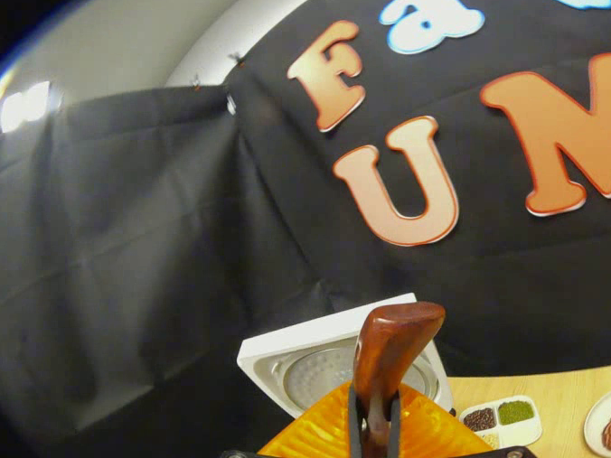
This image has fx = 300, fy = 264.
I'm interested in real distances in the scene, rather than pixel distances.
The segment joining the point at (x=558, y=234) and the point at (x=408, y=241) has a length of 347 millimeters.
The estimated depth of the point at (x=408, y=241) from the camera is 645 millimeters.
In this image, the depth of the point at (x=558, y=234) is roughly 391 millimeters.
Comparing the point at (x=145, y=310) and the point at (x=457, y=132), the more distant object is the point at (x=145, y=310).
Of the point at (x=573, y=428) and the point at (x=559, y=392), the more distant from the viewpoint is the point at (x=559, y=392).
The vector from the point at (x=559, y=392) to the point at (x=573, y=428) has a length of 118 millimeters.
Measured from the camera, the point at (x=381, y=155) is 629 millimeters away.
